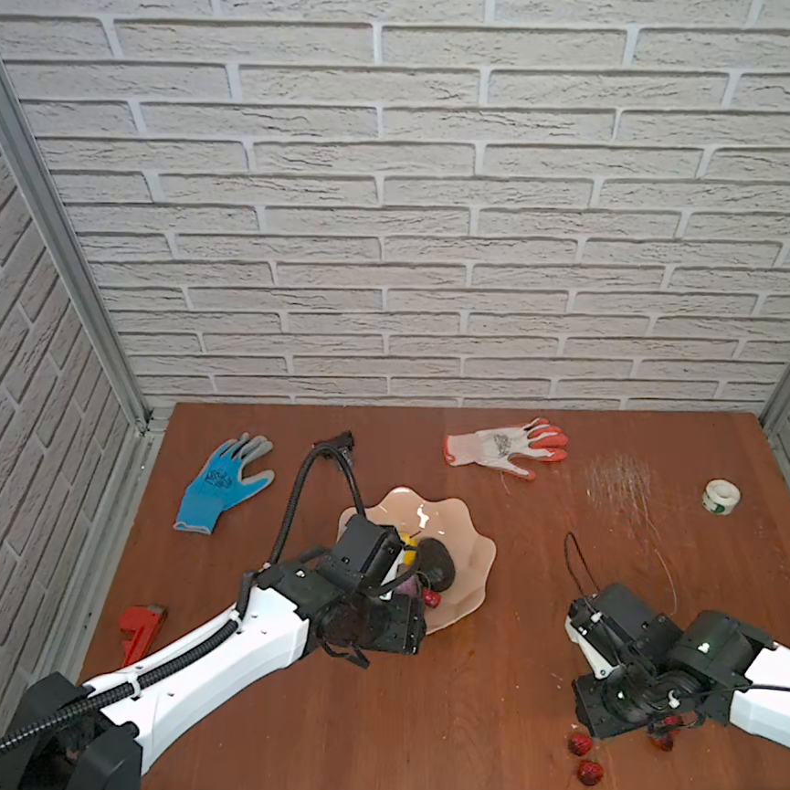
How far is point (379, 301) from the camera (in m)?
1.102
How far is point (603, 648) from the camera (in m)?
0.634
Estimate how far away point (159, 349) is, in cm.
117.2
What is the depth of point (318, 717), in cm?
89.3
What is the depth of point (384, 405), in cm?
127.0
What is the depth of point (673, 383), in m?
1.237
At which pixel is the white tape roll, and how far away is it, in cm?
(721, 497), 110.1 cm
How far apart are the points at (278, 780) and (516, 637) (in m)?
0.372
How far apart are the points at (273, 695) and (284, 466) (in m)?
0.416
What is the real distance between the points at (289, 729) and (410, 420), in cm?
59.7
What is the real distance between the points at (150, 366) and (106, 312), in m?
0.123
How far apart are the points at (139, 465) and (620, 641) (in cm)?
91.0
